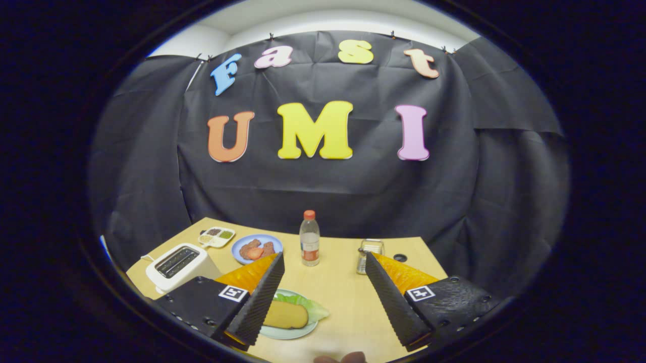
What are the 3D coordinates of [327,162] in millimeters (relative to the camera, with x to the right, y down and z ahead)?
(-3, -122, 790)

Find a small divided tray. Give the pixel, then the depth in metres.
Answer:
[216, 236], 0.598 metres

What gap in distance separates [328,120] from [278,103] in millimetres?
298

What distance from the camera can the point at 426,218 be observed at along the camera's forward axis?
777 millimetres

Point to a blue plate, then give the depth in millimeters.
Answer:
(269,238), 639 millimeters

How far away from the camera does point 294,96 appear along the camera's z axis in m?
0.714

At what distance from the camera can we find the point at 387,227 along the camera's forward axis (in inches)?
32.79

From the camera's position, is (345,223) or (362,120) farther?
(345,223)

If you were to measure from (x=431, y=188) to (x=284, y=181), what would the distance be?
0.778m

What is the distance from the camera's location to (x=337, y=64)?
0.638 metres

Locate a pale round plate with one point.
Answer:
(288, 333)

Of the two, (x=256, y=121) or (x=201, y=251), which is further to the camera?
(x=256, y=121)

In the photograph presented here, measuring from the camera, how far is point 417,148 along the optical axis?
2.294 feet

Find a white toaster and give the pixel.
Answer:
(177, 264)

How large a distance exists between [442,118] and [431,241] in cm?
82.5

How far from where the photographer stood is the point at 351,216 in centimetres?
83.1

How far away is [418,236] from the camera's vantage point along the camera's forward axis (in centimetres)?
81.1

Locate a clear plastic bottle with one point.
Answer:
(309, 245)

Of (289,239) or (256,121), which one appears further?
(256,121)

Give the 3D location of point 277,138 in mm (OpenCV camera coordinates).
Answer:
(-262, -271, 786)

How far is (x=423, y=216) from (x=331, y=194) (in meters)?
0.538

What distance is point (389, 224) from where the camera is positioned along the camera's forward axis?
0.828 meters

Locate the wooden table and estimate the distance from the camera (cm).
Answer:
(343, 287), 39.6 cm
